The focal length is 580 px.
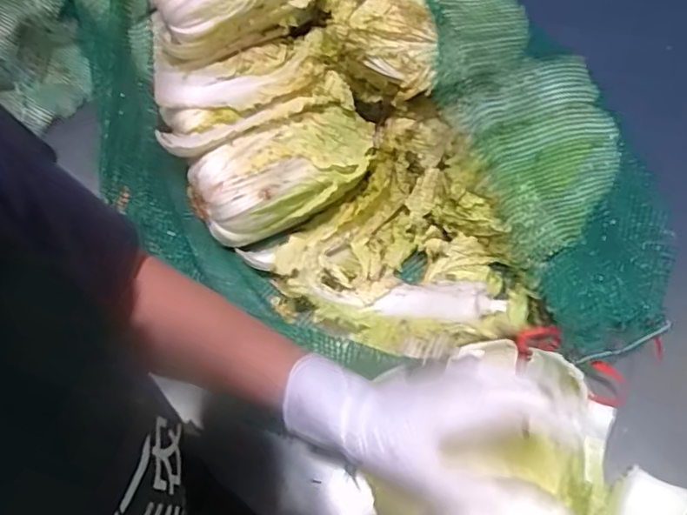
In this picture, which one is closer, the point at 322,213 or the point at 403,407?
the point at 403,407

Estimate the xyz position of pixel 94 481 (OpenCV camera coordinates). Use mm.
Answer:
(-123, 111, 285)

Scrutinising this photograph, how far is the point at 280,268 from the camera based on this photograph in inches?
24.46

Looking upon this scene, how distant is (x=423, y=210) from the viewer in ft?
2.268

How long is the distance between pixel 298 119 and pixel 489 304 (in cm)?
29.2

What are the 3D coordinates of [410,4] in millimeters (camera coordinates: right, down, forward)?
(70, -263, 599)

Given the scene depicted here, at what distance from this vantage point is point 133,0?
663mm

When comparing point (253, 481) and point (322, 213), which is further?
point (322, 213)

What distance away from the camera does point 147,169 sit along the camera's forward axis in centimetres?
64.1

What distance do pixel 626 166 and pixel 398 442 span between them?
0.433 m

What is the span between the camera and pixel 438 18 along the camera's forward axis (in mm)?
590

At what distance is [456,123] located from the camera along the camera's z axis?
66.3 centimetres

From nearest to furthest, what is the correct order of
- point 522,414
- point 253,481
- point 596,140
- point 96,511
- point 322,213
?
point 96,511
point 522,414
point 253,481
point 596,140
point 322,213

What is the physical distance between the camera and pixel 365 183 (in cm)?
71.2

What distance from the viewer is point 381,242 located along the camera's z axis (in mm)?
686

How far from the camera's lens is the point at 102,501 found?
0.945 feet

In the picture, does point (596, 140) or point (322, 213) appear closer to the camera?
point (596, 140)

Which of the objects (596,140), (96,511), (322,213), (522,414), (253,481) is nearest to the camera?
(96,511)

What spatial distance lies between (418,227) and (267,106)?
22.7cm

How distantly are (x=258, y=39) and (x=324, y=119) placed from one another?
0.499 ft

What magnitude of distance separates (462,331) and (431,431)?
0.266 metres

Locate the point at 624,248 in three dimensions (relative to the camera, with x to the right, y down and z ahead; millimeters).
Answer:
(282, -9, 577)

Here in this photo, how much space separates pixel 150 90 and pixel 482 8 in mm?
376
